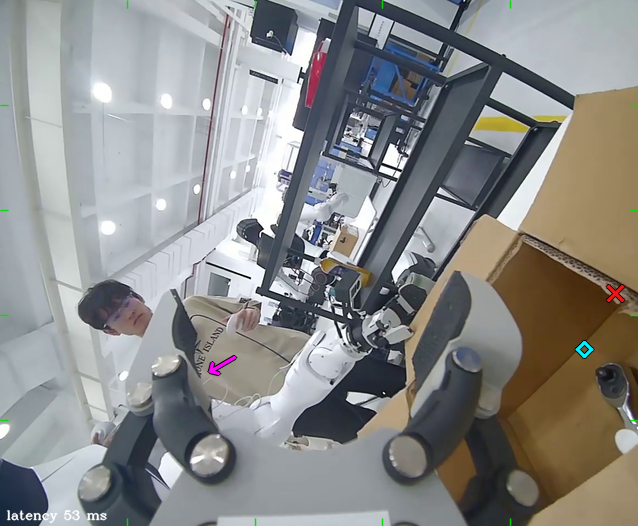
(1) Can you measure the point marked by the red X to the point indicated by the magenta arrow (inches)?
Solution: 38.0
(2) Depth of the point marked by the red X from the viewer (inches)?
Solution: 5.8
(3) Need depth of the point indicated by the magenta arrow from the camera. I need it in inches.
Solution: 34.4
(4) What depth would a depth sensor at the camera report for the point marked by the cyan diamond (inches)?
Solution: 11.3
